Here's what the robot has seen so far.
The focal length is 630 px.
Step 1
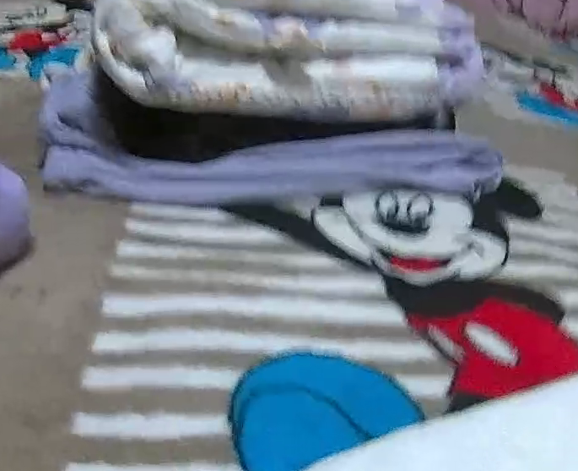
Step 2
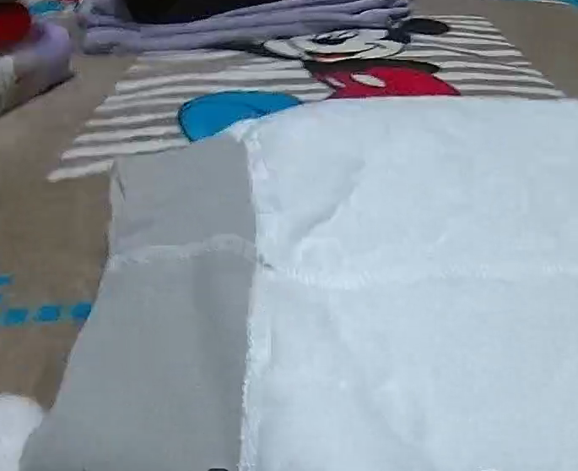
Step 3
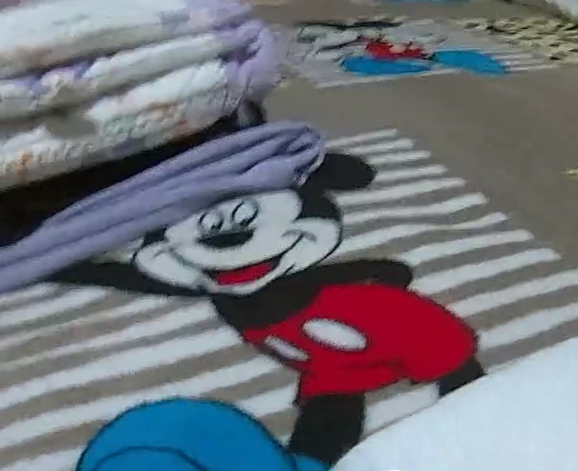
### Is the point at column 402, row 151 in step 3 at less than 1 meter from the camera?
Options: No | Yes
Yes

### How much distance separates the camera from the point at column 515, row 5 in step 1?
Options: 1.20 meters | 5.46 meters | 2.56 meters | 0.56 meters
1.20 meters

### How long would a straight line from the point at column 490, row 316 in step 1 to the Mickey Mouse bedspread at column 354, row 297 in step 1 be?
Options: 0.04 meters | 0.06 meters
0.06 meters

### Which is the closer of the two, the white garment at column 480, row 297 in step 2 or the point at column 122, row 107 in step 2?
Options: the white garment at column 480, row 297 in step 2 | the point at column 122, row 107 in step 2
the white garment at column 480, row 297 in step 2

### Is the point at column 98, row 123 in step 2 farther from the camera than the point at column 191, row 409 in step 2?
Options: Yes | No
Yes

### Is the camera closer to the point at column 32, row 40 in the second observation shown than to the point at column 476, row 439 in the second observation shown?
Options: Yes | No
No

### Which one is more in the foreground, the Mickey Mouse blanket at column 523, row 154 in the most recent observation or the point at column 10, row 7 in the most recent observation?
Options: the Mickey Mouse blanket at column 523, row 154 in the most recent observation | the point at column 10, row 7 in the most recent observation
the Mickey Mouse blanket at column 523, row 154 in the most recent observation

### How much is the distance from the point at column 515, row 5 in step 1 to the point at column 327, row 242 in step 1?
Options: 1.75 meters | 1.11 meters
1.11 meters

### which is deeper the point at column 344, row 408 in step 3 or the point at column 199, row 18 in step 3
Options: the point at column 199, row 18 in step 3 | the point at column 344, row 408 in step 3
the point at column 199, row 18 in step 3

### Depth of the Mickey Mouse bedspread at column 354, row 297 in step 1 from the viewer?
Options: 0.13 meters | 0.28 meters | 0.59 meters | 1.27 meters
0.28 meters

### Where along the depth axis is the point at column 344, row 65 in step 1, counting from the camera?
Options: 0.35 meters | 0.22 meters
0.35 meters

